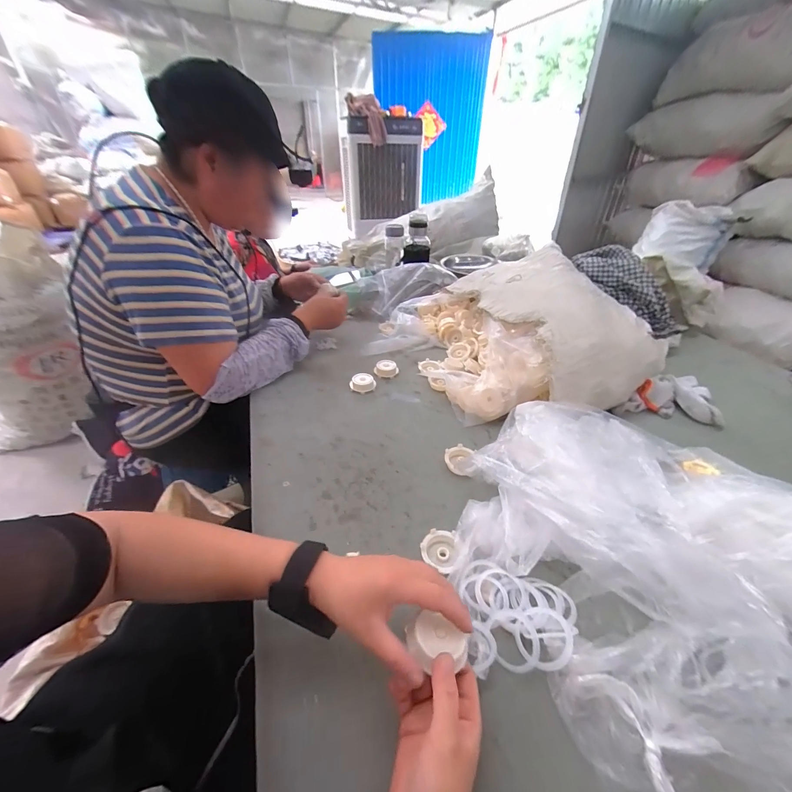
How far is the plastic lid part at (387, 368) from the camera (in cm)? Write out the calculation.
Opposite edges: (373, 369), (399, 369)
True size ≈ 5.7 cm
Size in the image = 399 - 373 = 26 px
Focal length ≈ 350 px
Distance from the camera = focal length × true size / size in the image = 350 × 5.7 / 26 = 76.7 cm
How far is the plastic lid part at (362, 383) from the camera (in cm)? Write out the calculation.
Opposite edges: (349, 384), (376, 384)
True size ≈ 5.9 cm
Size in the image = 376 - 349 = 27 px
Distance from the camera = focal length × true size / size in the image = 350 × 5.9 / 27 = 76.5 cm
